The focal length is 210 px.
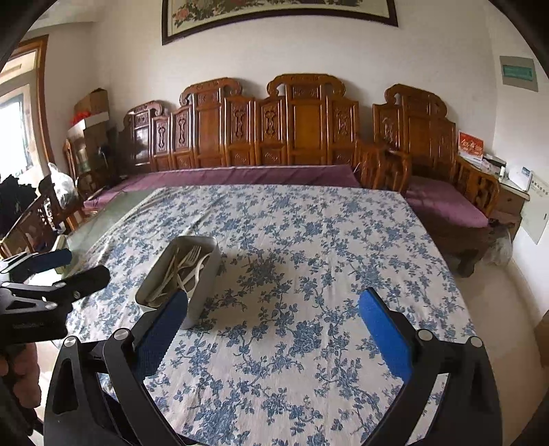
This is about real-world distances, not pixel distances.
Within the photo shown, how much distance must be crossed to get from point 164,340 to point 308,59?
1578 mm

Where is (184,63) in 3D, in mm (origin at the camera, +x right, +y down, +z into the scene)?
(-703, -1321, 1159)

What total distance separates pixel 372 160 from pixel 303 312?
83.7 cm

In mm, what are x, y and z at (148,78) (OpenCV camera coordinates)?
(-1086, -1333, 1228)

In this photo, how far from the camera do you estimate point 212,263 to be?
41.6 cm

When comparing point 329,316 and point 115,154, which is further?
point 115,154

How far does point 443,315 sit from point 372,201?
1.522ft

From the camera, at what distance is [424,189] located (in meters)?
0.952

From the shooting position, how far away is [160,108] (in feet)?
4.420

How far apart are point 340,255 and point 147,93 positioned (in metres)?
1.969

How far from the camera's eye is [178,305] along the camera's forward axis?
0.320ft

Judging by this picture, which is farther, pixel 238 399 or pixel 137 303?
pixel 137 303

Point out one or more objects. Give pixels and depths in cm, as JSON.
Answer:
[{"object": "purple-cushioned bench", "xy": [240, 178], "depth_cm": 118.5}]

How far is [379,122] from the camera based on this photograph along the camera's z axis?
1.140 m

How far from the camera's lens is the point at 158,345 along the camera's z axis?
0.073m

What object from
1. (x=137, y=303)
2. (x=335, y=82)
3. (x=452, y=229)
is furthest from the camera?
(x=335, y=82)

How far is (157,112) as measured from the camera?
1369mm

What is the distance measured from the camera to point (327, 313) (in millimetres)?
345
